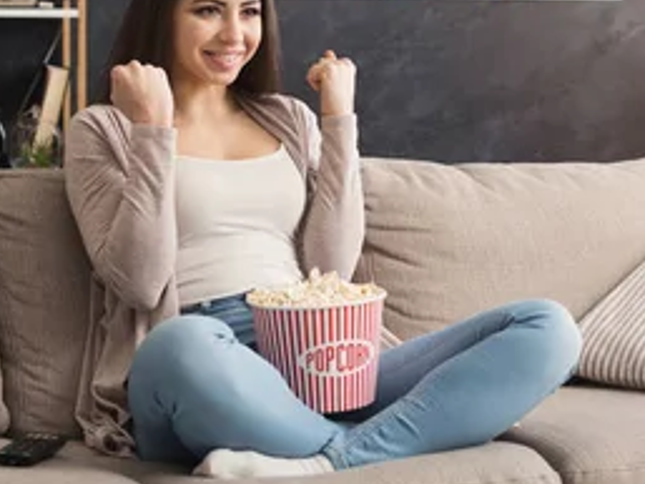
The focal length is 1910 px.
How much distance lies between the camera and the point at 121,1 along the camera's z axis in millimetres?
4596

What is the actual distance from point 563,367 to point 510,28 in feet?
7.18

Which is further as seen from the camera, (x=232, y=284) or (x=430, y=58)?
(x=430, y=58)

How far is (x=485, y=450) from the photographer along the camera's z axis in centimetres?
270

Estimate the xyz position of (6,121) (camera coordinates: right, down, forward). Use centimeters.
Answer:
(-74, -28, 450)

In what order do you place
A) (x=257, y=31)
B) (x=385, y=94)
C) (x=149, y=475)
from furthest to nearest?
1. (x=385, y=94)
2. (x=257, y=31)
3. (x=149, y=475)

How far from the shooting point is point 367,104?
4.74 metres

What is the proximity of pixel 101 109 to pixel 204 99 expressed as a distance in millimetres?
218

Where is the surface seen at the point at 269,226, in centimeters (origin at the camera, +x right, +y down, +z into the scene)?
(-8, -2, 305)

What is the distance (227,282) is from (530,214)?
25.9 inches

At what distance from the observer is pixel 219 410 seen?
2553mm

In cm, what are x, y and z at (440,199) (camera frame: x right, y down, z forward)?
(20, -7, 331)

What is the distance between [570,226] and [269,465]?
0.99 metres

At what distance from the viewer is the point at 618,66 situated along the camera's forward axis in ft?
16.0

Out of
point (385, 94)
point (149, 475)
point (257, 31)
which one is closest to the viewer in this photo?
point (149, 475)

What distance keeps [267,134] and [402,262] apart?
1.07 ft

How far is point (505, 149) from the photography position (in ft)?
15.9

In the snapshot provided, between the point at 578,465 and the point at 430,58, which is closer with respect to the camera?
the point at 578,465

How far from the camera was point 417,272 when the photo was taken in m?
3.25

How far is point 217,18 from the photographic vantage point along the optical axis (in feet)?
10.1

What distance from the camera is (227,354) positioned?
2.58m

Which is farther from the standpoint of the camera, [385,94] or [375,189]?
[385,94]

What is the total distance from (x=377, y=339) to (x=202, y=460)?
1.05 feet
